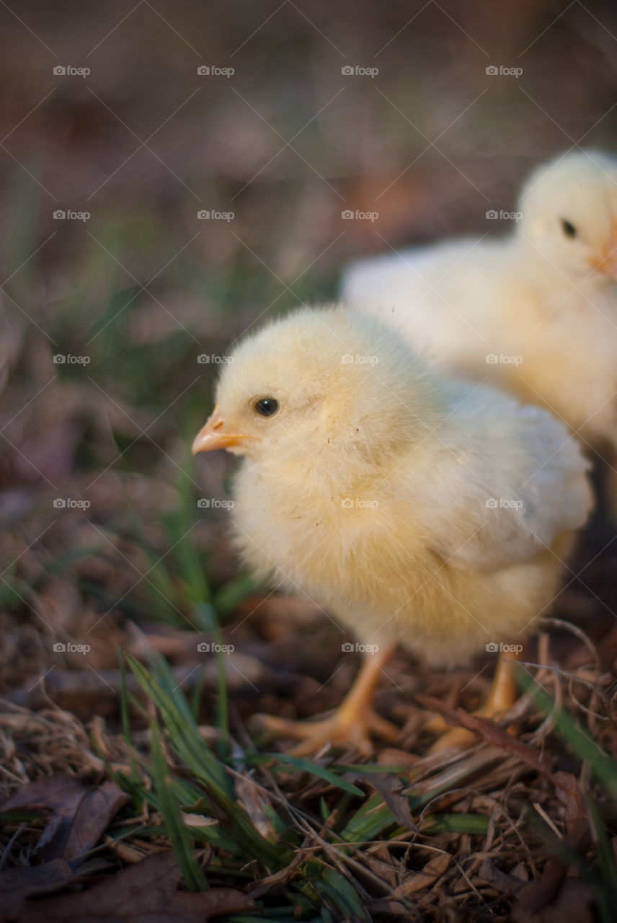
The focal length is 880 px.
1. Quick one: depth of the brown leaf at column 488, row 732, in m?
0.185 meters
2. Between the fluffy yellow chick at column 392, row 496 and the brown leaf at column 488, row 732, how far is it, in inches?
2.2 inches
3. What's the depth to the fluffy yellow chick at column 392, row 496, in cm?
17.8 centimeters
